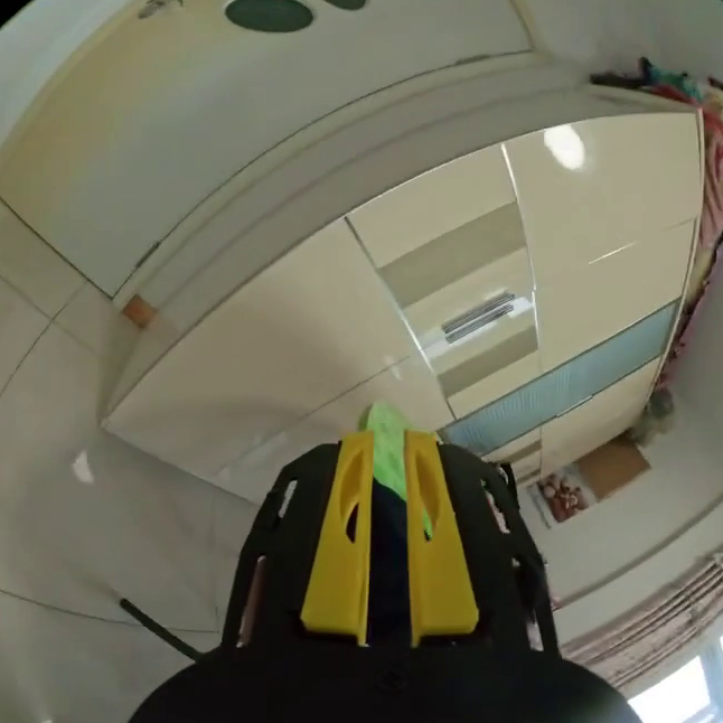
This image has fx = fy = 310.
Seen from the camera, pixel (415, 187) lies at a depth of 0.77 meters.
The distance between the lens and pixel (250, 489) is 1.39 meters.
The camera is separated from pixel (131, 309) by 1.33 meters.
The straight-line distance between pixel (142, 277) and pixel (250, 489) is 1.15 meters.
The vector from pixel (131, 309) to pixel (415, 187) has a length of 1.39 meters.
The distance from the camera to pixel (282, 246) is 0.84 meters.
